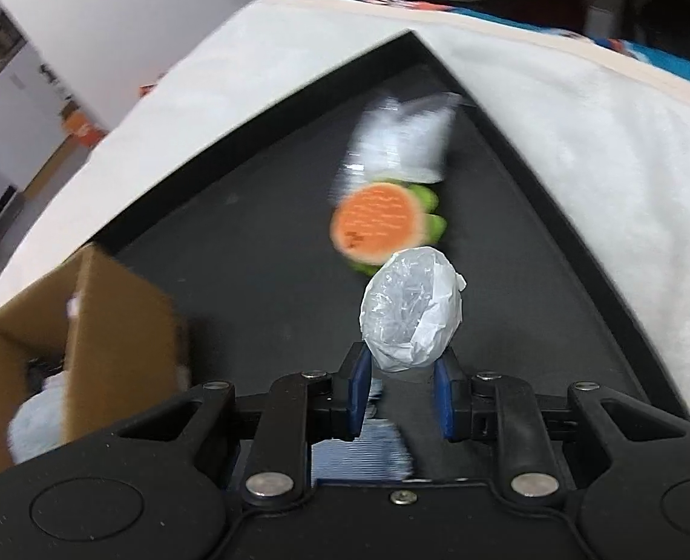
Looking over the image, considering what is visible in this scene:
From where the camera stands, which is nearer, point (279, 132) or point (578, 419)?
point (578, 419)

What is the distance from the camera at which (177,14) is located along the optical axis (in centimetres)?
125.3

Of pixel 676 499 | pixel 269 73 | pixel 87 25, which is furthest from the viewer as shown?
pixel 87 25

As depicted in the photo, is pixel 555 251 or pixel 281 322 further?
pixel 281 322

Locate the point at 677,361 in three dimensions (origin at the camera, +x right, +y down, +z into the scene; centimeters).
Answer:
(13.4, 3.7, 14.6)

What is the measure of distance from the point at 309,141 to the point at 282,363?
0.544ft

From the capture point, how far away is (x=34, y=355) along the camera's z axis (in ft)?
0.923

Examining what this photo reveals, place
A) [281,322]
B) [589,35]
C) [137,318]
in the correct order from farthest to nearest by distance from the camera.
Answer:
[589,35]
[281,322]
[137,318]

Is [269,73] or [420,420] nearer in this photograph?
[420,420]

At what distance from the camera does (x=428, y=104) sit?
232mm

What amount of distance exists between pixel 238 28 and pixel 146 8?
3.138ft

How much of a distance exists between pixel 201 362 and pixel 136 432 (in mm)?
203

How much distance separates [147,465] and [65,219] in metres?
0.603

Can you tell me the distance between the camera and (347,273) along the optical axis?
0.823ft

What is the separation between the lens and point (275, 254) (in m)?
0.284

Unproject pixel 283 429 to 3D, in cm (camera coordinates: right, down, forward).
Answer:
(-1.1, 2.6, 7.6)

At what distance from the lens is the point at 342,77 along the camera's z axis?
1.008 ft

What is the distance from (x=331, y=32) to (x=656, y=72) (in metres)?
0.319

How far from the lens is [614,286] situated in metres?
0.151

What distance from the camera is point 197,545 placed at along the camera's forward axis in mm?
47

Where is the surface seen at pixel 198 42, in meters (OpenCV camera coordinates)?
(-0.527, -0.797, 1.347)

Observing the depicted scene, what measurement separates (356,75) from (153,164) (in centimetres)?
27.4

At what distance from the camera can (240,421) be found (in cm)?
9.2
